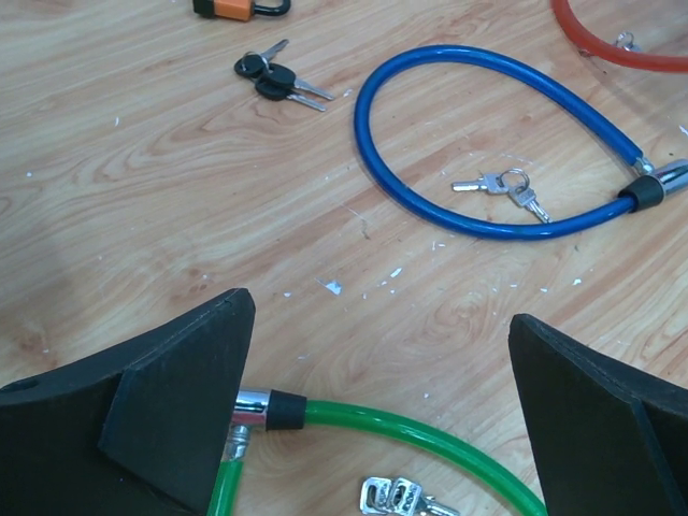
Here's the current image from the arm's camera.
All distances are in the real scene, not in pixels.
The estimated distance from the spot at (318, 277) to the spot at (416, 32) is 24.0 cm.
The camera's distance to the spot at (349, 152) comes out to 33.5 cm.
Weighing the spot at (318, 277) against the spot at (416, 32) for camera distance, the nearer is the spot at (318, 277).
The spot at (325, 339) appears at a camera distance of 27.7 cm.
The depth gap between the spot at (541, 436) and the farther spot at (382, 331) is 16.7 cm.
